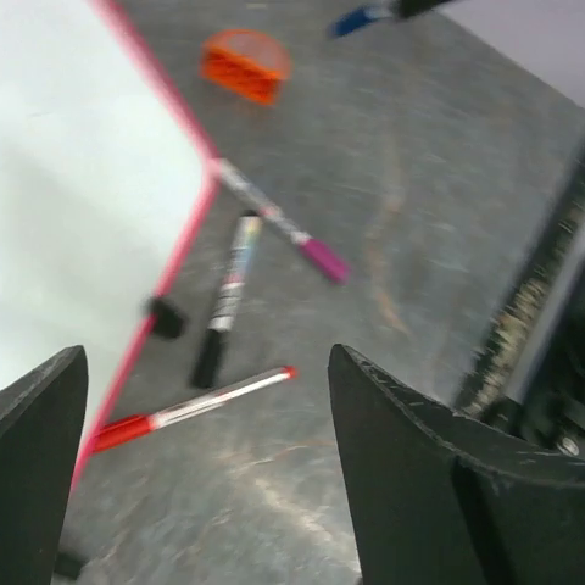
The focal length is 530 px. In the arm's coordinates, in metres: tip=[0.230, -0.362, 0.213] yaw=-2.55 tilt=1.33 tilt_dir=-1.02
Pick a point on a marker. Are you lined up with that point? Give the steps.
Marker: pixel (137, 425)
Spot straight below the gripper: (164, 462)
Gap right in the image ≈ -0.018 m
Gap up in the image ≈ 0.019 m
Image right, in the arm's axes = (cos(yaw), sin(yaw)) = (cos(-2.55), sin(-2.55)) = (-0.830, -0.558)
Image up, in the arm's axes = (-sin(yaw), cos(yaw)) = (0.558, -0.830)
Move = gap right * image right + gap up * image up = -0.018 * (-0.830, -0.558) + 0.019 * (0.558, -0.830) = (0.026, -0.006) m
Goal = tip + move = (0.230, -0.362) + (0.026, -0.006) = (0.256, -0.368) m
Distance to move = sqrt(0.026^2 + (-0.006)^2) = 0.027 m
Lined up (within 0.02 m)? 0.027 >= 0.02, so no
